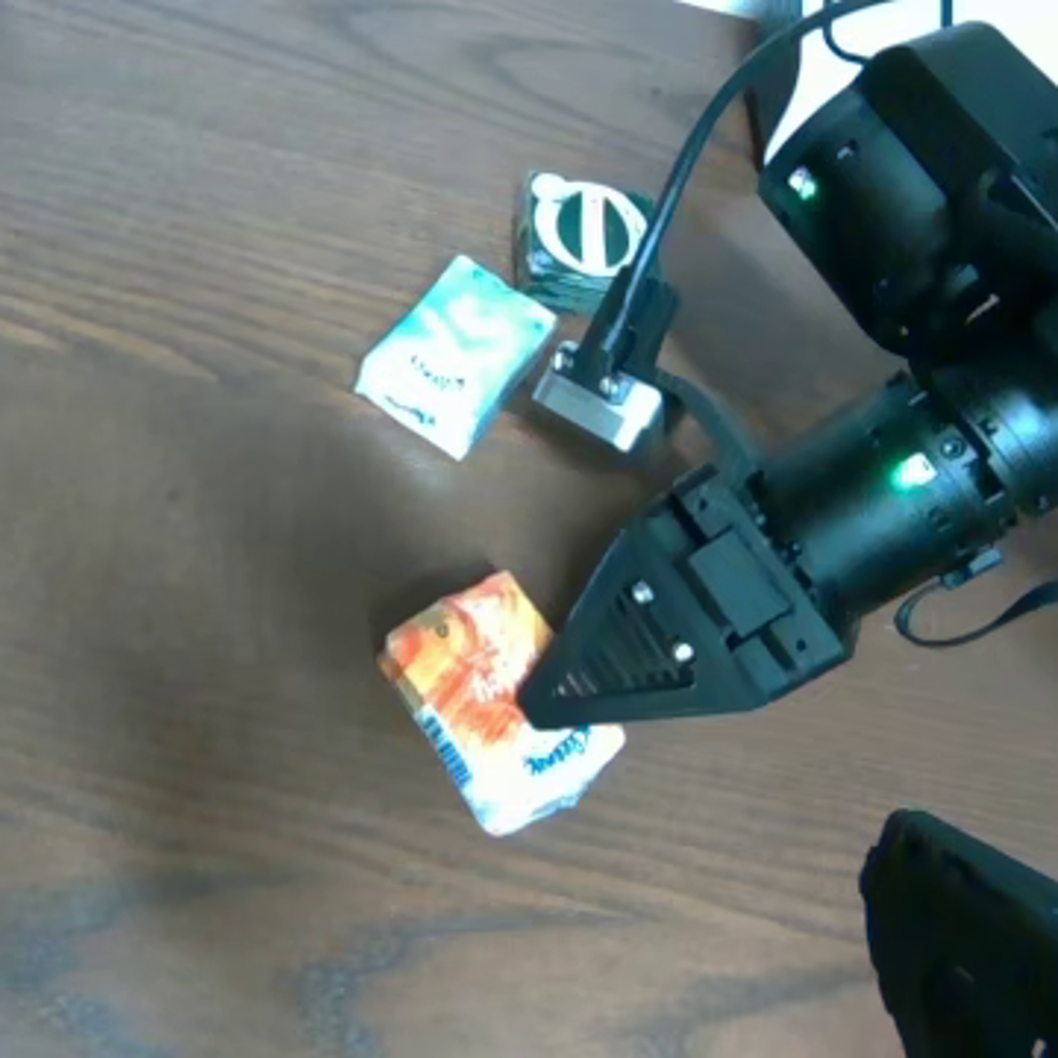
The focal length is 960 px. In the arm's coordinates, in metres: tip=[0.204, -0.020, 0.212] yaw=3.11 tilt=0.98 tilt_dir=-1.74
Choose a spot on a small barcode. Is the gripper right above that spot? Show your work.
Small barcode: pixel (427, 721)
Where the gripper would land: (242, 994)
Offset right in the picture ≈ 0.053 m
Offset up in the picture ≈ 0.084 m
Picture right, in the arm's axes = (cos(yaw), sin(yaw)) = (cos(3.11), sin(3.11)) = (-1.000, 0.032)
Picture up, in the arm's axes = (-sin(yaw), cos(yaw)) = (-0.032, -1.000)
Move = offset right * picture right + offset up * picture up = 0.053 * (-1.000, 0.032) + 0.084 * (-0.032, -1.000) = (-0.056, -0.082) m
New position = tip + move = (0.204, -0.020) + (-0.056, -0.082) = (0.148, -0.102) m
Length of the move = sqrt((-0.056)^2 + (-0.082)^2) = 0.099 m
Lined up (within 0.02 m)? 0.099 >= 0.02, so no
